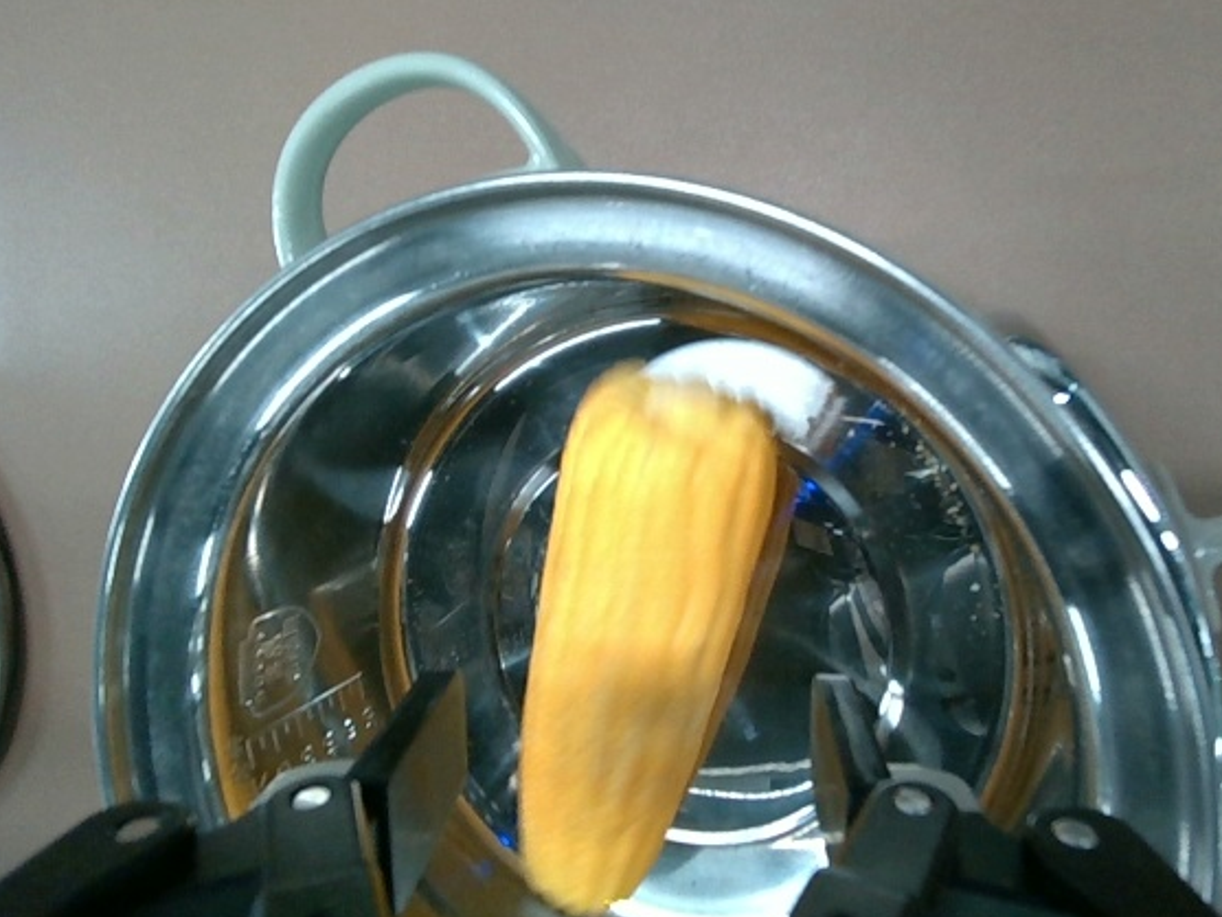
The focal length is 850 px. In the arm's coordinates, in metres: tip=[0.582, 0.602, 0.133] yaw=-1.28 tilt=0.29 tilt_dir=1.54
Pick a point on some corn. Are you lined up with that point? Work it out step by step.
Corn: at (665, 540)
Spot straight below the gripper: (684, 668)
Offset right in the image ≈ -0.003 m
Offset up in the image ≈ 0.030 m
Image right, in the arm's axes = (cos(yaw), sin(yaw)) = (cos(-1.28), sin(-1.28)) = (0.287, -0.958)
Image up, in the arm's axes = (-sin(yaw), cos(yaw)) = (0.958, 0.287)
Move = offset right × image right + offset up × image up = -0.003 × (0.287, -0.958) + 0.030 × (0.958, 0.287) = (0.028, 0.011) m
Goal = tip + move = (0.582, 0.602) + (0.028, 0.011) = (0.610, 0.613) m
Distance to move = √(0.028² + 0.011²) = 0.030 m
Lined up (within 0.02 m)? 0.030 ≥ 0.02, so no
